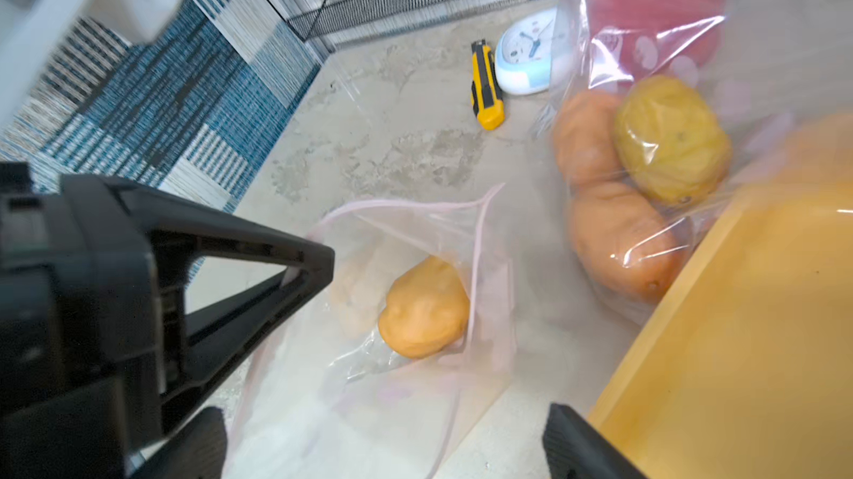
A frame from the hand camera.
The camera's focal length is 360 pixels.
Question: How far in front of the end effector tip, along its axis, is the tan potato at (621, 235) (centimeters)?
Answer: I'd say 15 centimeters.

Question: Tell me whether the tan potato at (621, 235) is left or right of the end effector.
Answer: Should be right.

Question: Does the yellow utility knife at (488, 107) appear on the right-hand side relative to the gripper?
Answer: Yes

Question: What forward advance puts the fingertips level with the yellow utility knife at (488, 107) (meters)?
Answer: Still 0.38 meters.

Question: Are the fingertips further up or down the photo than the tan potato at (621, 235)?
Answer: The fingertips are further down in the photo.

